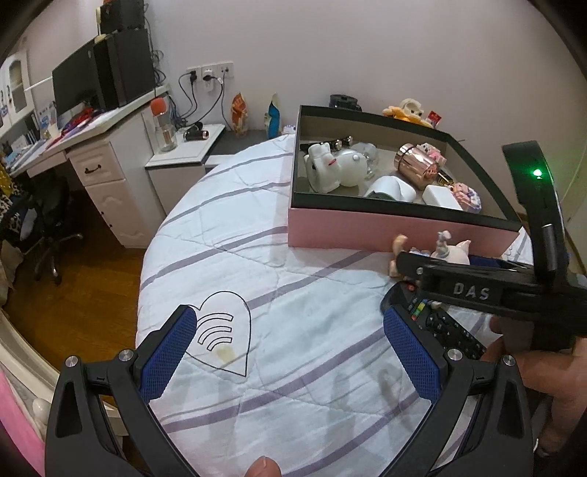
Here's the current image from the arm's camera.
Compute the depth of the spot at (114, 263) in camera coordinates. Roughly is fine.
It's roughly 1012 millimeters from the lens.
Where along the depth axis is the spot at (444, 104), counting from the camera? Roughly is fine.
That's 854 millimeters.
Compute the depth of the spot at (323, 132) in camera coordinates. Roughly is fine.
Its depth is about 334 millimeters.
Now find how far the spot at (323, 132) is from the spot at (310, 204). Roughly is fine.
I get 225 millimeters.
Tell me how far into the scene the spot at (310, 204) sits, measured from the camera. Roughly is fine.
It's 170 millimeters away.
